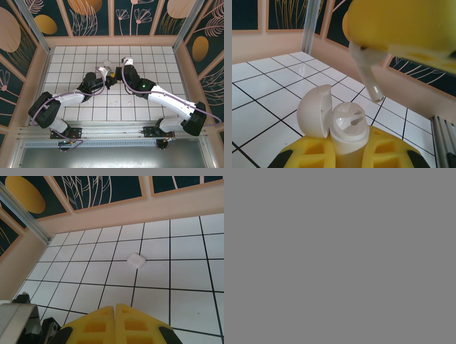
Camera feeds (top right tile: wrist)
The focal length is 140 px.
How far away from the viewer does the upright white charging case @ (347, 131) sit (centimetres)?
7cm
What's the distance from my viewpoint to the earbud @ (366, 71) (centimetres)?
7cm
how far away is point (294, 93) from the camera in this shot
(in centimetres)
45cm
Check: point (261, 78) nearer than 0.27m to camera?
nope
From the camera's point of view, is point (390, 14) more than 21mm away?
yep
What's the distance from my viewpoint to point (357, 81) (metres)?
0.65m
